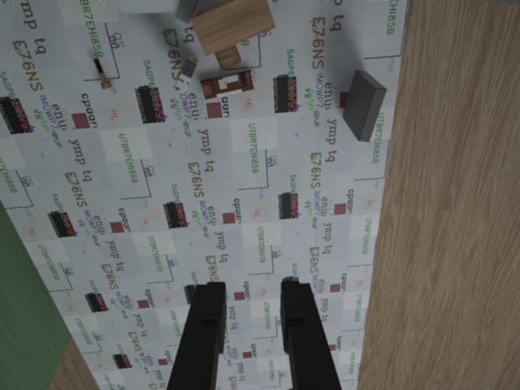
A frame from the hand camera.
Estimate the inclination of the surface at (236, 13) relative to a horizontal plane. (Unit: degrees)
Approx. 0°
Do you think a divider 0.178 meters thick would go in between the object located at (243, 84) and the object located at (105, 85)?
No
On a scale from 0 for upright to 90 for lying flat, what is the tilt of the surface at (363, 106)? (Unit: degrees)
Approx. 0°
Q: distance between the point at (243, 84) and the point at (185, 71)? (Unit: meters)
Approx. 0.083 meters
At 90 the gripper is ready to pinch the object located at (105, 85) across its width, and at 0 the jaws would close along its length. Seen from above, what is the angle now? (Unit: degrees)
Approx. 79°
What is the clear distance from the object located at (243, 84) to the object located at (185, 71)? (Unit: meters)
Approx. 0.011 meters
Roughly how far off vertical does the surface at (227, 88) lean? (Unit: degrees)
Approx. 90°
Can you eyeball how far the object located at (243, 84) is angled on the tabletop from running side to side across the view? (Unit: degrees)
Approx. 11°
